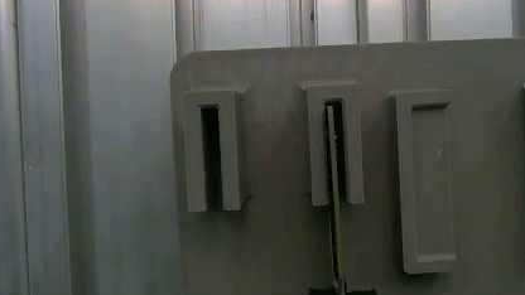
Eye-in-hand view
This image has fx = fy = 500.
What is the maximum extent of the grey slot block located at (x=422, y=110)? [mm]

58 mm

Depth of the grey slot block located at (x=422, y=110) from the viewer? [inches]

6.3 in

